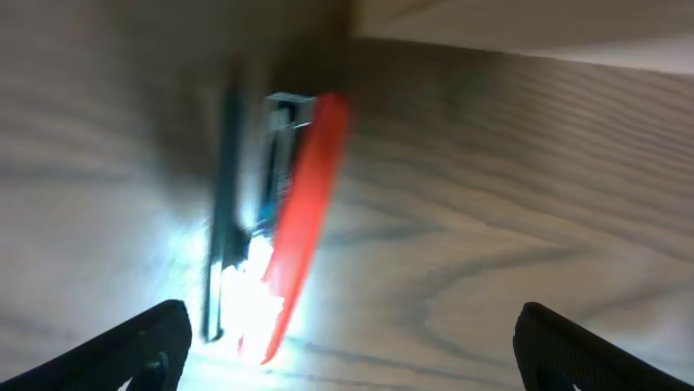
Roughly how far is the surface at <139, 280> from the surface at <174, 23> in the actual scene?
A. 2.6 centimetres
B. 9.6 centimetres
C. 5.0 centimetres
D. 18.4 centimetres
B. 9.6 centimetres
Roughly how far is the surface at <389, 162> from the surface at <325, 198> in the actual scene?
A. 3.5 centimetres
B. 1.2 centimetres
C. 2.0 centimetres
A. 3.5 centimetres
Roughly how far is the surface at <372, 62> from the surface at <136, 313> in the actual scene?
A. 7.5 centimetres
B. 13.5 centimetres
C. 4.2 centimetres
B. 13.5 centimetres
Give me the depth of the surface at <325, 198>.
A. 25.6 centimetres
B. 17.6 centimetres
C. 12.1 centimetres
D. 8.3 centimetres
C. 12.1 centimetres
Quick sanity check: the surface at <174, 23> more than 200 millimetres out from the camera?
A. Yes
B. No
B. No
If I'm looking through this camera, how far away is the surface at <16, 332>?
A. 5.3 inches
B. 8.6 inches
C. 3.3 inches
A. 5.3 inches
